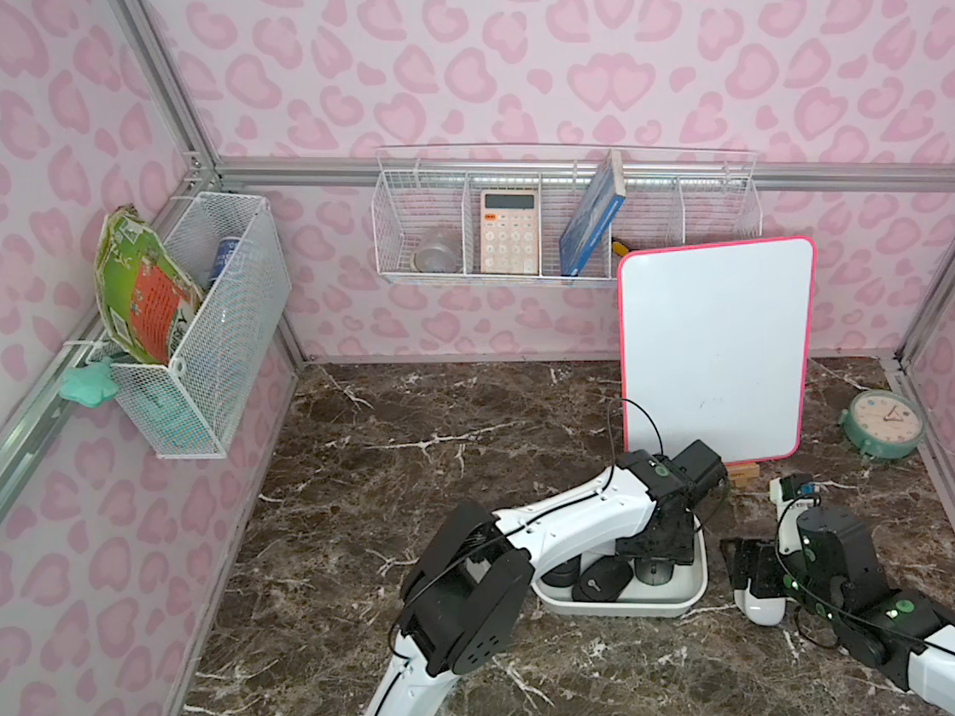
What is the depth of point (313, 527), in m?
1.006
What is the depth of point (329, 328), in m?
1.220
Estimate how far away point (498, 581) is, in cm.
52.5
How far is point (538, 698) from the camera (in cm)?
84.0
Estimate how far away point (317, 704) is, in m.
0.839
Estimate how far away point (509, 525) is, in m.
0.566
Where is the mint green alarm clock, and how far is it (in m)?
(880, 425), 1.090 m
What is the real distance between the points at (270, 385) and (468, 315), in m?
0.391
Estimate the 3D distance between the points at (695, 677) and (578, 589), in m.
0.194
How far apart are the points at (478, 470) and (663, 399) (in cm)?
34.0
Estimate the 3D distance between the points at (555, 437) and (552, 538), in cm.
54.8
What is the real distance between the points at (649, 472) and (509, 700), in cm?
38.5
